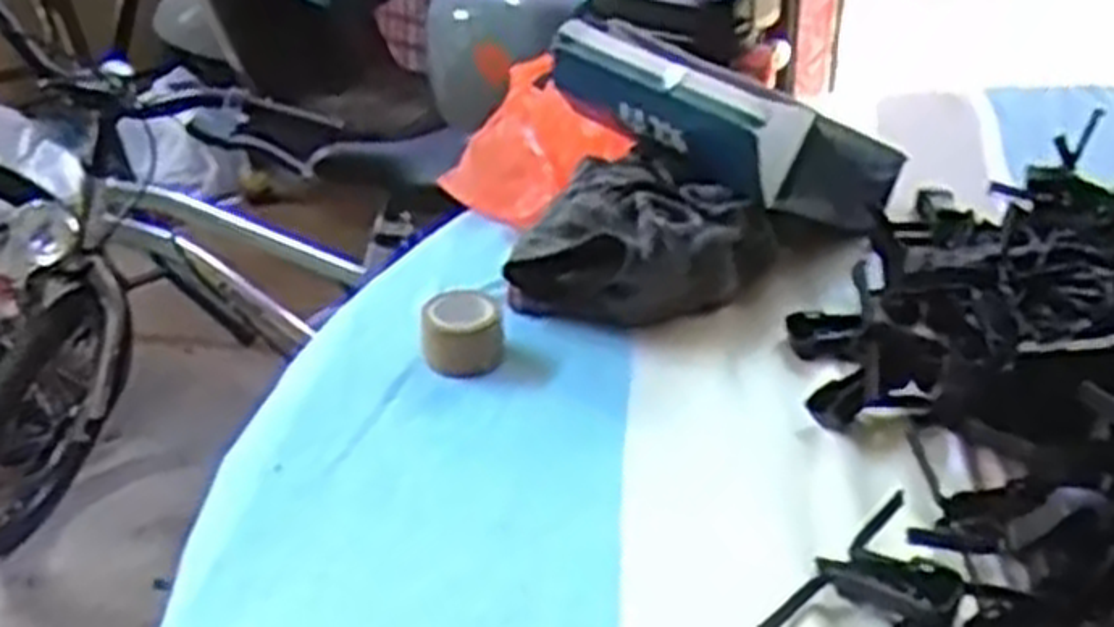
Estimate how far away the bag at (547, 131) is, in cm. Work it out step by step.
Edge pixels: (437, 180), (554, 66)
True size ≈ 9.9 cm
Size in the image = sqrt((554 - 437)^2 + (180 - 66)^2) = 163 px
Focal length ≈ 1190 px
Distance from the camera = focal length * true size / size in the image = 1190 * 9.9 / 163 = 72.3 cm
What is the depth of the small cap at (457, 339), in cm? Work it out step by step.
Edge pixels: (461, 289), (461, 378)
True size ≈ 4.1 cm
Size in the image = 378 - 289 = 89 px
Distance from the camera = focal length * true size / size in the image = 1190 * 4.1 / 89 = 54.8 cm
